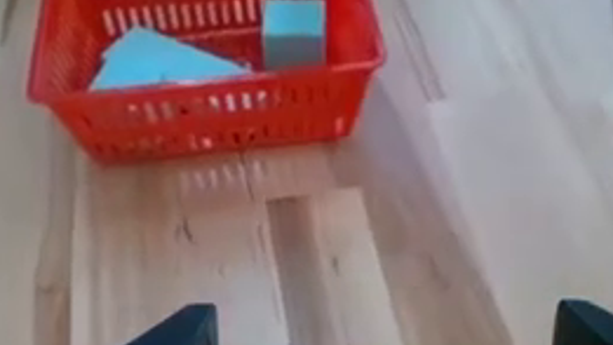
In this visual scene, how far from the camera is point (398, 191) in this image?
35.7cm

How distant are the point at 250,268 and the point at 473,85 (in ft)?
0.520

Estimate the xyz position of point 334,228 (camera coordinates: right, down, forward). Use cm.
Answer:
(1.3, 2.6, 34.4)

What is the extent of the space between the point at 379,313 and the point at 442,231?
2.04 inches

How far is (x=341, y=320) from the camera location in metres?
0.314

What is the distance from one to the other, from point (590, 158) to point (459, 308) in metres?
0.110

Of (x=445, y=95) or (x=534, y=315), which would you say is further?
(x=445, y=95)

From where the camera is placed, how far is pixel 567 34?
42.5 cm

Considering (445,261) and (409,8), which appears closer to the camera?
(445,261)

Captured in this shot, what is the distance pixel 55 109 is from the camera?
322mm

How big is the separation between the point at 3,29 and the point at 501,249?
0.304 meters

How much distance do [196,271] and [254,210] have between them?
41 millimetres

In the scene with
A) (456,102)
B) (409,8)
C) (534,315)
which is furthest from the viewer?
(409,8)

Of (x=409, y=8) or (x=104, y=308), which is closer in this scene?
(x=104, y=308)

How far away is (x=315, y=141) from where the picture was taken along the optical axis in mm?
378

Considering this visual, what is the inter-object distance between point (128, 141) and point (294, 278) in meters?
0.101

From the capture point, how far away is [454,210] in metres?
0.349

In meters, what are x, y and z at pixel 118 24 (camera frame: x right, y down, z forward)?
(-0.100, -0.079, 0.413)

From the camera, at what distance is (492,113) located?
1.273 ft

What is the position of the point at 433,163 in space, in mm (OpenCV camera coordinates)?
(62, -4, 368)

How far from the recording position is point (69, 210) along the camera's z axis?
35.5 centimetres

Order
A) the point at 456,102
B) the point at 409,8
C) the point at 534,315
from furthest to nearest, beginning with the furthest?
the point at 409,8
the point at 456,102
the point at 534,315

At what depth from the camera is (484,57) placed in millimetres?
416
